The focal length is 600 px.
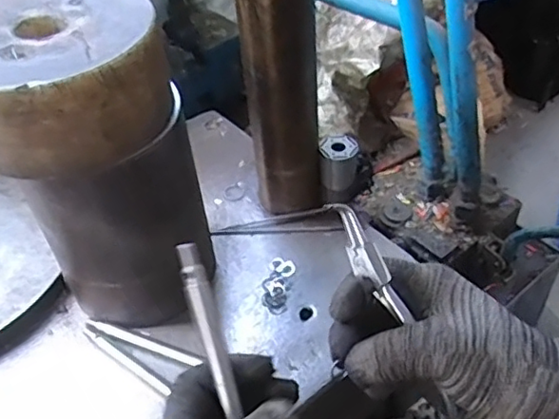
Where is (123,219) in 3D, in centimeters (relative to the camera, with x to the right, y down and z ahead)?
(-11.4, 0.8, 44.8)

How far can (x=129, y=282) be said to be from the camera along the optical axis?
1.617 ft

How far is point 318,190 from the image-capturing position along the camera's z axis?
1.981ft

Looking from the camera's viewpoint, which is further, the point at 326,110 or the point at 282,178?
the point at 326,110

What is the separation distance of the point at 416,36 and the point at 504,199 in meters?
0.251

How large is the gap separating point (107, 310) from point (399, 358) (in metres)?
0.295

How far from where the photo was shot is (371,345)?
338 mm

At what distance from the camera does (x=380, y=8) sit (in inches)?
26.69

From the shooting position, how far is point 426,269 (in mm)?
363

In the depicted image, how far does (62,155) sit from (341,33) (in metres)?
0.522

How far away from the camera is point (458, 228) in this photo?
0.701 m

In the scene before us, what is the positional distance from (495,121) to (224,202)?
0.976 metres

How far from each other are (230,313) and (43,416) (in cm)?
16.8

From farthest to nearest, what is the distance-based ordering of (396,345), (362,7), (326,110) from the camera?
(326,110) > (362,7) > (396,345)

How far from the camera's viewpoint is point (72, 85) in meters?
0.359

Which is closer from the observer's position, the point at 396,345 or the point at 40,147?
the point at 396,345

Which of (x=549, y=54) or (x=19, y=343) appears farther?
(x=549, y=54)

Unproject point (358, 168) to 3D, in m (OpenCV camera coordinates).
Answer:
(0.080, -0.041, 0.597)

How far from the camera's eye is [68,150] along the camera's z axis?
0.386m

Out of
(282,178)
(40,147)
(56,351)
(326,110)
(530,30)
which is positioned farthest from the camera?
(530,30)

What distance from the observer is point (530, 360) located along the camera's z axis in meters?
0.318

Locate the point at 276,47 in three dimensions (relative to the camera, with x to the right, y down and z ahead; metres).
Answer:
(-0.002, -0.132, 0.487)

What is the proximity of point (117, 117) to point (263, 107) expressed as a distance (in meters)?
0.176
